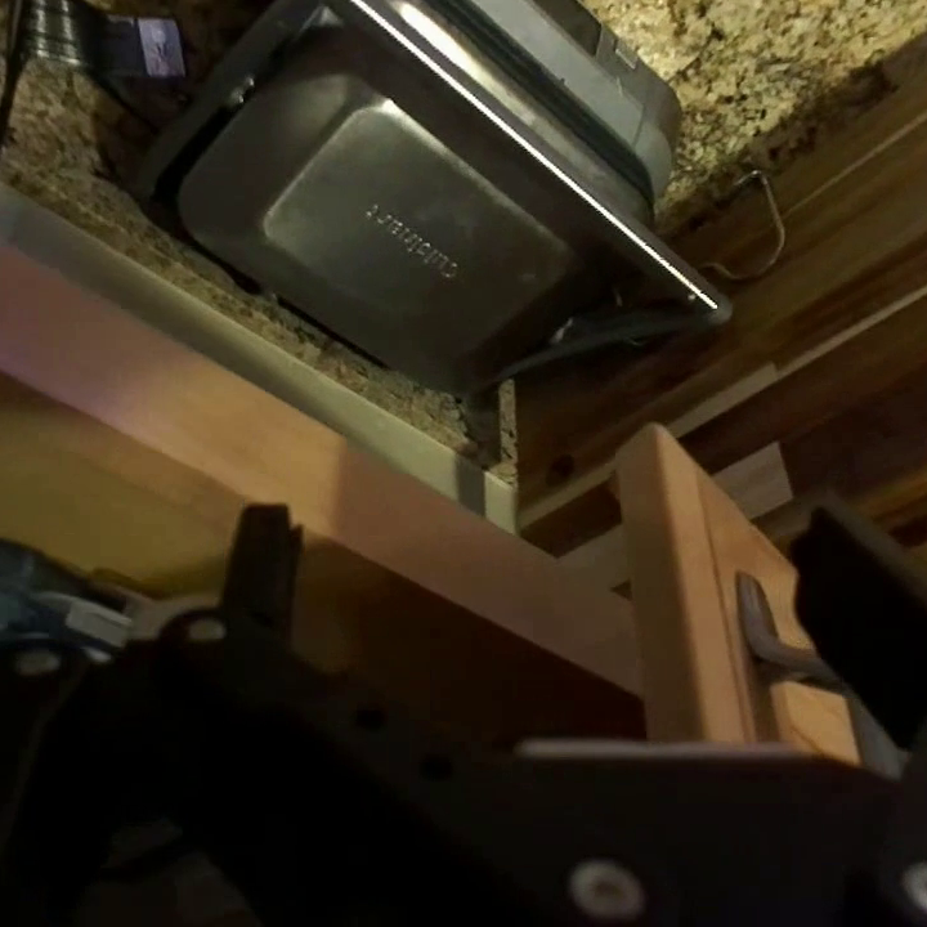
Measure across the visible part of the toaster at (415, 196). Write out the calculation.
True size ≈ 38.3 cm
Endpoints: (135, 196), (659, 196)
Size in the image = 659 - 135 = 524 px
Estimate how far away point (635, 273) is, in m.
0.630
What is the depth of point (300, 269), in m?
0.667
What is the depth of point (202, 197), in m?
0.642
